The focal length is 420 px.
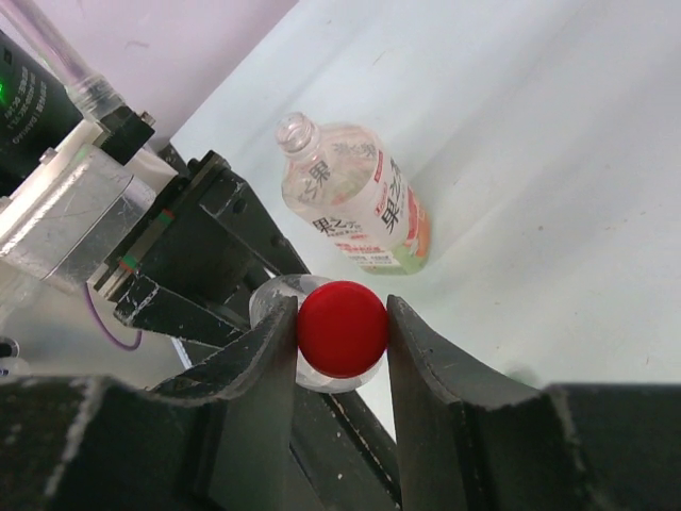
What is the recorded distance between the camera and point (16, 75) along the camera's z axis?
0.17 metres

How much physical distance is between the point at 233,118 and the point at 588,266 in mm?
557

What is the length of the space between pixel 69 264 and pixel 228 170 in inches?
3.21

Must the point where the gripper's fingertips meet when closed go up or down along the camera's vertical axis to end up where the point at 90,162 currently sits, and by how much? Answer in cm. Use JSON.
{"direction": "up", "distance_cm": 4.6}

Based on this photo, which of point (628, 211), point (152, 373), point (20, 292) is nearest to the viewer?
point (628, 211)

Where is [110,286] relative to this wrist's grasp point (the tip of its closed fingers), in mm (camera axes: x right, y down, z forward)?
(-103, -4, 33)

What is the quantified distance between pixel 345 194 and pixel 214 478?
0.26 m

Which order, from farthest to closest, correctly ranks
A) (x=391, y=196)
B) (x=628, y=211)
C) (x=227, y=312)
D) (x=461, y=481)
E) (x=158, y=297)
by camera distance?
(x=628, y=211), (x=391, y=196), (x=227, y=312), (x=158, y=297), (x=461, y=481)

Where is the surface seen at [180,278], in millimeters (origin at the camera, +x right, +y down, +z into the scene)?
(-82, 10, 206)

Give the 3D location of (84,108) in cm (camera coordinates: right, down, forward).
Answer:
(-8.3, -4.8, 13.1)

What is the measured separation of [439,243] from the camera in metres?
0.45

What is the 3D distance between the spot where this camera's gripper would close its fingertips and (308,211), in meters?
0.19

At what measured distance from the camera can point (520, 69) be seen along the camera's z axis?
0.48m

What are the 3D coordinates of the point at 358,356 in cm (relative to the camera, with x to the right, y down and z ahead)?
(0.4, 3.2, 13.6)

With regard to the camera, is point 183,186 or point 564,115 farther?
point 564,115

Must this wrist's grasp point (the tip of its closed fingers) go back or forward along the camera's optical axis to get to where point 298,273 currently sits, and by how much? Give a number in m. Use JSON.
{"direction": "forward", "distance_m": 0.080}

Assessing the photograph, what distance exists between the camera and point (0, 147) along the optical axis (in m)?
0.17

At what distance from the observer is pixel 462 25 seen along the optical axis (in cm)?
53.9

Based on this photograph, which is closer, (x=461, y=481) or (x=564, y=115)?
(x=461, y=481)

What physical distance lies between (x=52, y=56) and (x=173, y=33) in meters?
0.66

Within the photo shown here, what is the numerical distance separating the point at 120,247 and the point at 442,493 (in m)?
0.17

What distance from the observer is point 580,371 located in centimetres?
35.5

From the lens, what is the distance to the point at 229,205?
186mm

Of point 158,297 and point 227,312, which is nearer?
point 158,297

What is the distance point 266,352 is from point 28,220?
0.280 feet

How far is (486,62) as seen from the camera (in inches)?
19.80

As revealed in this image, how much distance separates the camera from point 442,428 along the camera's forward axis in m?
0.06
